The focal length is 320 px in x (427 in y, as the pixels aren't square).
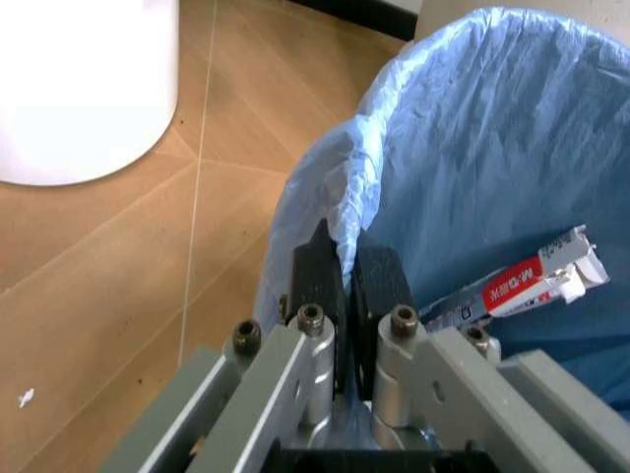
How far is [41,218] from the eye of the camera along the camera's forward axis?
408 millimetres

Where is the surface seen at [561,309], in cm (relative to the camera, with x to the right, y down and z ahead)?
(15.8, 3.4, 20.1)

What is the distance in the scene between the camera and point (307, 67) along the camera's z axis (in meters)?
0.723

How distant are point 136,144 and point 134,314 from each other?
0.632 ft

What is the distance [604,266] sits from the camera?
18.8cm

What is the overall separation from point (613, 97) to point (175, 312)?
17.03 inches

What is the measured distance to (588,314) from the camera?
0.198m

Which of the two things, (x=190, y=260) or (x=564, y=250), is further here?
(x=190, y=260)

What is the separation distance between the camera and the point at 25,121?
35.7 centimetres

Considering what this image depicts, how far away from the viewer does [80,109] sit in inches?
14.77

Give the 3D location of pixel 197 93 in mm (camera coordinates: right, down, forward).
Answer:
(-212, -199, 581)

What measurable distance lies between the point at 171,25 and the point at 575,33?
0.459m

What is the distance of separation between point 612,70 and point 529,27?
0.147ft

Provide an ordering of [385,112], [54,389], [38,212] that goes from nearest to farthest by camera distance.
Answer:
[385,112] → [54,389] → [38,212]

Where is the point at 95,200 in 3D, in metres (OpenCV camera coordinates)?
(-0.302, -0.039, 0.439)

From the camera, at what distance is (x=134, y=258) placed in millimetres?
424

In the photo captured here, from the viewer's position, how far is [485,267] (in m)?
0.212

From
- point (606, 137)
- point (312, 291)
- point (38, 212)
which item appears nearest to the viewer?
point (312, 291)

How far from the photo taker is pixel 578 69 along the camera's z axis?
0.486ft

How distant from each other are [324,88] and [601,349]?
61.3 cm

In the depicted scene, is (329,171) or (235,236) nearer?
(329,171)

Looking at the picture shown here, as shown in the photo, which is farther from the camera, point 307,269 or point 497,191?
point 497,191

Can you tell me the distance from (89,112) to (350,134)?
40.8 cm
